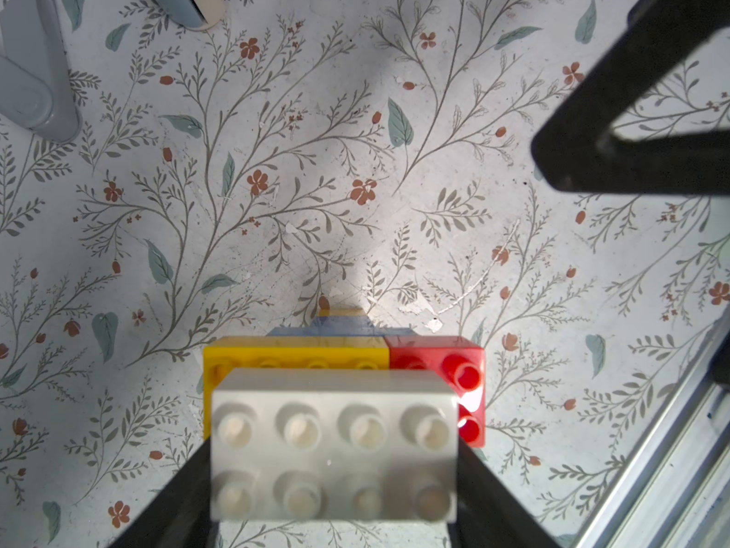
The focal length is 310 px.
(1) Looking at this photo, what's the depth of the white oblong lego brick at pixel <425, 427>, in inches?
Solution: About 3.1 in
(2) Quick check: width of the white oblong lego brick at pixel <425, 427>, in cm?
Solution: About 1.3 cm
